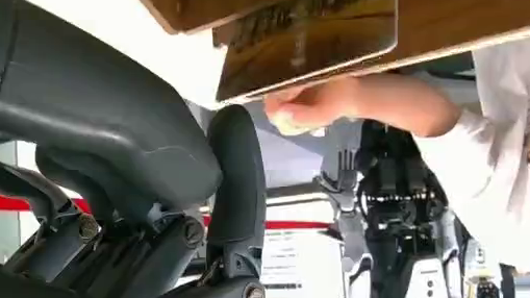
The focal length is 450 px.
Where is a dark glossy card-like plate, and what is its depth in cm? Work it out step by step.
Position in the image: (304, 31)
Opposite edges: (222, 70), (397, 2)
Size in pixels = sqrt((397 - 222)^2 + (70 - 2)^2) = 188 px
True size ≈ 5.5 cm
Distance from the camera = focal length * true size / size in pixels = 450 * 5.5 / 188 = 13.2 cm
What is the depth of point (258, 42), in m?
0.146
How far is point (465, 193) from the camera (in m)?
0.794
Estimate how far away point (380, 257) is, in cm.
193.8
